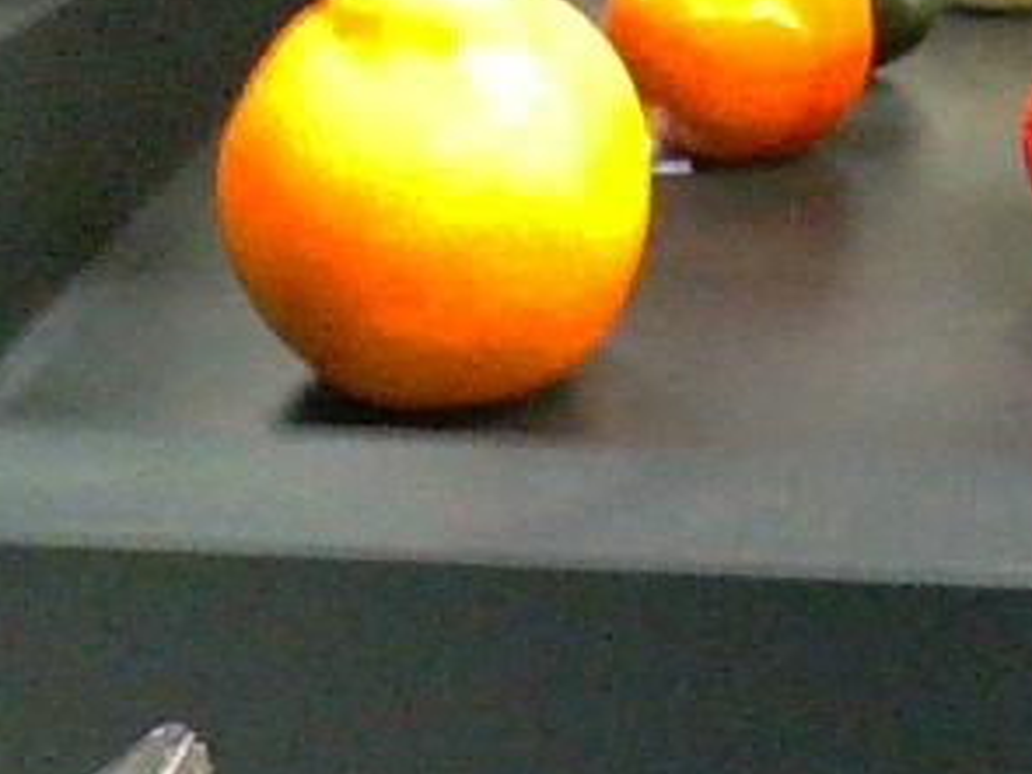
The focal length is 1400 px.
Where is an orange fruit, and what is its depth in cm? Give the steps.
Position in the image: (435, 145)
Opposite edges: (284, 27), (595, 339)
Span in pixels = √((595 - 284)² + (339 - 27)²) = 441 px
Actual span ≈ 8.4 cm
Distance from the camera = focal length · actual span / span in pixels = 1400 · 8.4 / 441 = 26.7 cm
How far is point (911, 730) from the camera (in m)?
0.155
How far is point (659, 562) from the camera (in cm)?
14.9
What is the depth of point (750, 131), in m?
0.438
